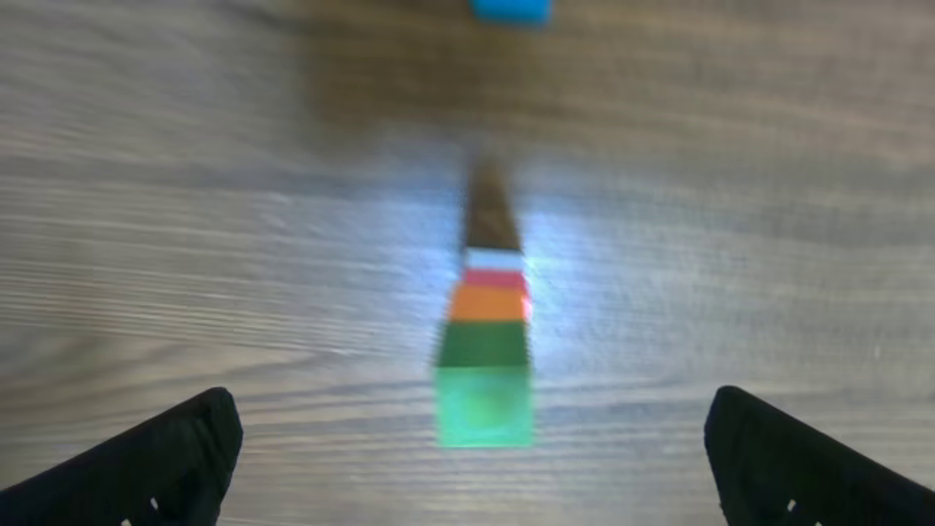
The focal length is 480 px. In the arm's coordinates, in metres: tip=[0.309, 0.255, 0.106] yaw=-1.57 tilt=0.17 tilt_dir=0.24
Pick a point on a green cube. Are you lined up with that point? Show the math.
Green cube: pixel (482, 405)
Going straight down, the gripper lands at: (473, 338)
Gap right in the picture ≈ 0.003 m
Gap up in the picture ≈ -0.014 m
Picture right, in the arm's axes = (cos(yaw), sin(yaw)) = (cos(-1.57), sin(-1.57)) = (0.001, -1.000)
Picture up, in the arm's axes = (-sin(yaw), cos(yaw)) = (1.000, 0.001)
Move = gap right × picture right + gap up × picture up = 0.003 × (0.001, -1.000) + (-0.014) × (1.000, 0.001) = (-0.014, -0.003) m
New position = tip + move = (0.309, 0.255) + (-0.014, -0.003) = (0.295, 0.252) m
Distance to move = √((-0.014)² + (-0.003)²) = 0.014 m
Lined up (within 0.02 m)? 0.014 < 0.02, so yes
